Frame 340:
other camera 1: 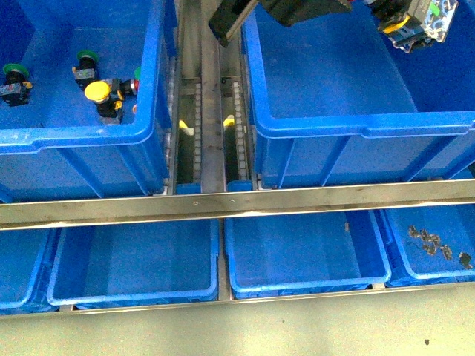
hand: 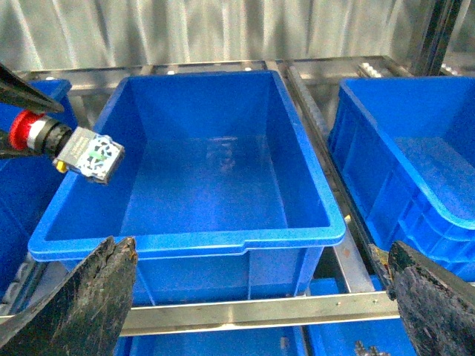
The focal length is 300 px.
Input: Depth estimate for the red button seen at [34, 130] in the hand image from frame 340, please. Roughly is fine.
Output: The z-distance from the camera to the red button seen at [34, 130] in the hand image from frame 340 is 239 millimetres.
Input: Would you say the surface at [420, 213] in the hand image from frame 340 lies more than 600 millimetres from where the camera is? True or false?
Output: False
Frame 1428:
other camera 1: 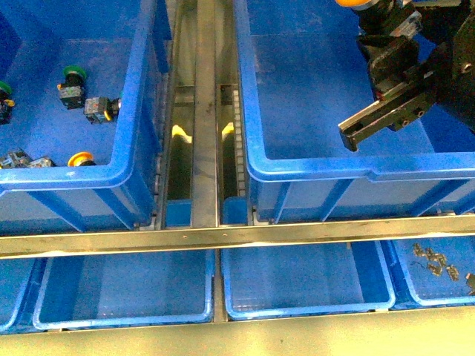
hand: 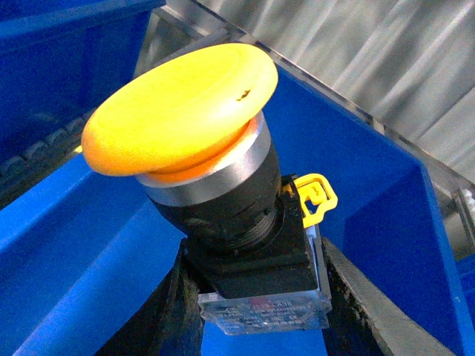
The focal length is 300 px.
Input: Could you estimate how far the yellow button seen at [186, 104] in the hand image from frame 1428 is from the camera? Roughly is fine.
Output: The camera is separated from the yellow button seen at [186, 104] in the hand image from frame 1428 by 59 millimetres.
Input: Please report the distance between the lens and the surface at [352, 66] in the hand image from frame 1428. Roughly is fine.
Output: The camera's distance to the surface at [352, 66] in the hand image from frame 1428 comes out to 939 millimetres.
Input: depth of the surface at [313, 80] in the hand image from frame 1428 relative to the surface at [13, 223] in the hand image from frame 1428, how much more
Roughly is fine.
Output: Measured from the camera, the surface at [313, 80] in the hand image from frame 1428 sits behind the surface at [13, 223] in the hand image from frame 1428 by 831 millimetres.
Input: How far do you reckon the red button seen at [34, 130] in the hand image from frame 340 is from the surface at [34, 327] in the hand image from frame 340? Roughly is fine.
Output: The distance from the red button seen at [34, 130] in the hand image from frame 340 to the surface at [34, 327] in the hand image from frame 340 is 228 millimetres.
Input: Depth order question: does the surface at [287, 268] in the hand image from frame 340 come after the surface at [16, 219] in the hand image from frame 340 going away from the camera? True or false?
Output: False
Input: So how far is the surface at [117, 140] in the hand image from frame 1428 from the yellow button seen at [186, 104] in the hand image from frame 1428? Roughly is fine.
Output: The vector from the surface at [117, 140] in the hand image from frame 1428 to the yellow button seen at [186, 104] in the hand image from frame 1428 has a length of 16 millimetres.
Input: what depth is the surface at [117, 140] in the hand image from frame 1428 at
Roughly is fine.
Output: The surface at [117, 140] in the hand image from frame 1428 sits 59 millimetres from the camera.
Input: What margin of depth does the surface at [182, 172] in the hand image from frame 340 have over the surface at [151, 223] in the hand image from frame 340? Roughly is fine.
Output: The depth of the surface at [182, 172] in the hand image from frame 340 exceeds that of the surface at [151, 223] in the hand image from frame 340 by 124 millimetres.
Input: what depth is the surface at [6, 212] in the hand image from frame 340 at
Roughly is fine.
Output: The range from the camera to the surface at [6, 212] in the hand image from frame 340 is 473 millimetres.
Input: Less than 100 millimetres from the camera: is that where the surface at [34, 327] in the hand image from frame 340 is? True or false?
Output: True
